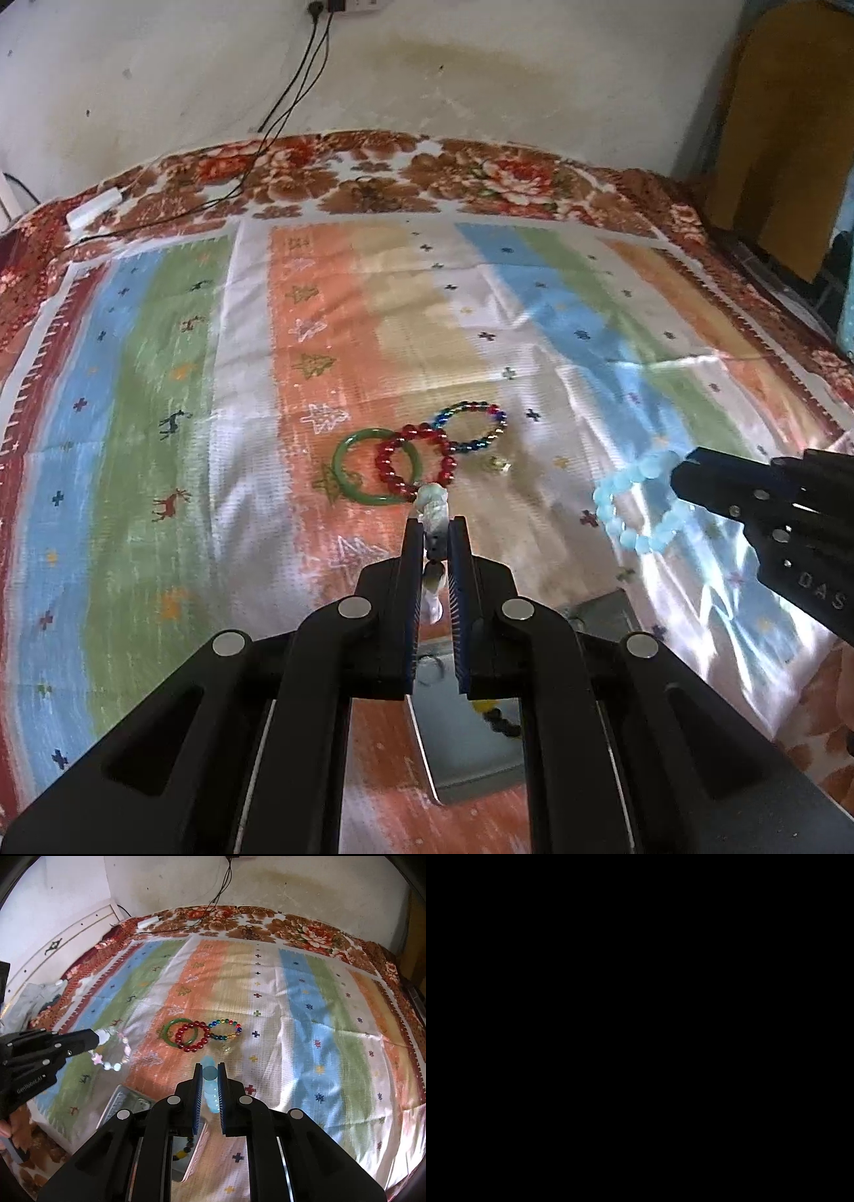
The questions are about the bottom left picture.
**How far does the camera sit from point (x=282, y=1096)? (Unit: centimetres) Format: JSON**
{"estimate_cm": 24}

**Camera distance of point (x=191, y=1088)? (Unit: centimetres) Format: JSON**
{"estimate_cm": 9}

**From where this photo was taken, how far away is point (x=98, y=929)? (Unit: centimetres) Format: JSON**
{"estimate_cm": 75}

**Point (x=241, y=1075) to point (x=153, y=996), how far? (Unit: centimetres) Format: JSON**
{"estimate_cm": 30}

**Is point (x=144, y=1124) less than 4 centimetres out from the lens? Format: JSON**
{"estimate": false}

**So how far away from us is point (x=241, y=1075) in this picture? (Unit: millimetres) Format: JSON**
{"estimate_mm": 274}

